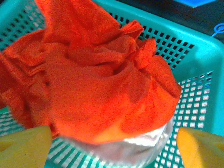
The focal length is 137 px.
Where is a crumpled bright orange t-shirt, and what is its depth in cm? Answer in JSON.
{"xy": [105, 77], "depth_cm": 15.8}
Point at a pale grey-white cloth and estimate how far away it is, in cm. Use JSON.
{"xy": [140, 147], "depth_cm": 21.0}
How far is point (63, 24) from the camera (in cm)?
23.8
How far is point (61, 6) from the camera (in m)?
0.230
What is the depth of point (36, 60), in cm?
22.3
